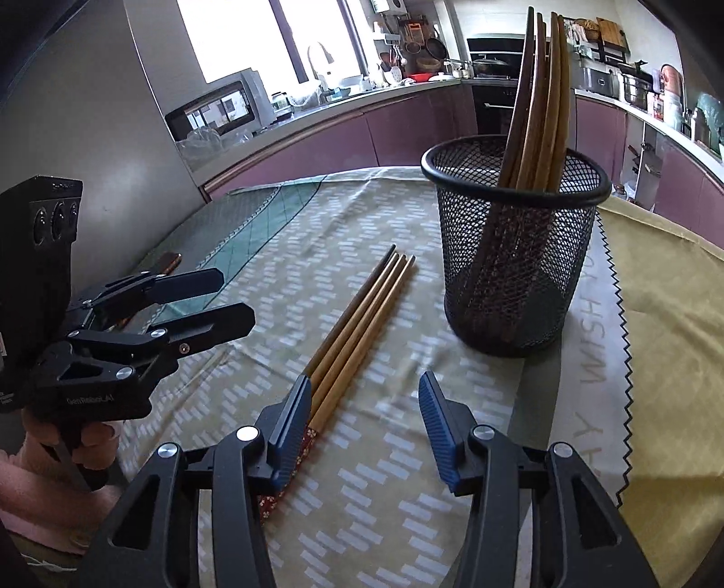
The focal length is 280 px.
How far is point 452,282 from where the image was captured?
143mm

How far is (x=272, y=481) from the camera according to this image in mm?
64

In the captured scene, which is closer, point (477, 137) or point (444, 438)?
point (444, 438)

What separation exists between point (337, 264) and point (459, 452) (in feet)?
0.631

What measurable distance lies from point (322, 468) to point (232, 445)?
0.072m

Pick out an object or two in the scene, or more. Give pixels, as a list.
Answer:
- yellow cloth (670, 339)

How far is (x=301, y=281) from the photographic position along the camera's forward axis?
0.235 meters

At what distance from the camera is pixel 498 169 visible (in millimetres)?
131

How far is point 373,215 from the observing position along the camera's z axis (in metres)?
0.279

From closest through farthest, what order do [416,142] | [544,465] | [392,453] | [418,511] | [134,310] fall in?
1. [544,465]
2. [418,511]
3. [392,453]
4. [134,310]
5. [416,142]

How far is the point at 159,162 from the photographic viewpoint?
0.381m

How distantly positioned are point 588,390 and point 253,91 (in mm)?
1067

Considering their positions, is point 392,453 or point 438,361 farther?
point 438,361

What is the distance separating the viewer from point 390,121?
107.3 centimetres

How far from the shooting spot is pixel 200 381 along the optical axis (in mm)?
186

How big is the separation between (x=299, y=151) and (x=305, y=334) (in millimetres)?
786

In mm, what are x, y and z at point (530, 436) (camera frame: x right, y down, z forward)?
(80, 59, 107)

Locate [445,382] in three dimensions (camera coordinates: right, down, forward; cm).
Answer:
(4.4, 3.7, 14.2)
